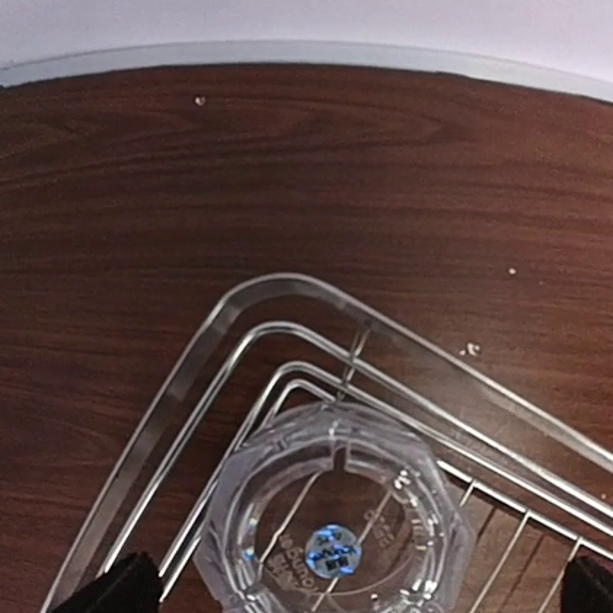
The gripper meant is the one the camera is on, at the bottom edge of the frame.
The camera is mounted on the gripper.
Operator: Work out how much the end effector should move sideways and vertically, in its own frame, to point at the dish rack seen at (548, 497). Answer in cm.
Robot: To line the gripper up with the dish rack seen at (548, 497) in its own frame, it should move 9.3 centimetres right and 7.7 centimetres down.
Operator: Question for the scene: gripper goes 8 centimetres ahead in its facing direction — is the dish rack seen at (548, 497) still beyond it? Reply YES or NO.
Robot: YES
